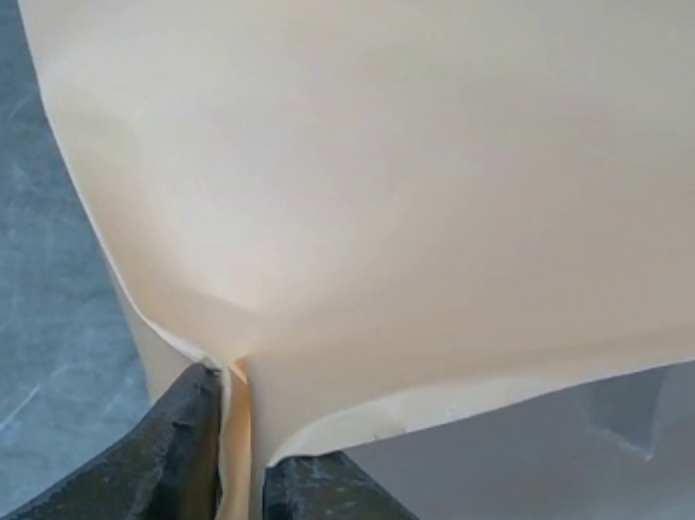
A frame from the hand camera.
pixel (1, 211) depth (from camera) = 0.33m
pixel (177, 473) distance to camera = 0.09m
nearer of pixel (19, 419) and pixel (291, 501) = pixel (291, 501)
pixel (281, 499) depth = 0.09m
pixel (177, 473)–pixel (19, 419) distance = 0.26m
pixel (291, 501) to pixel (1, 211) dist = 0.28m
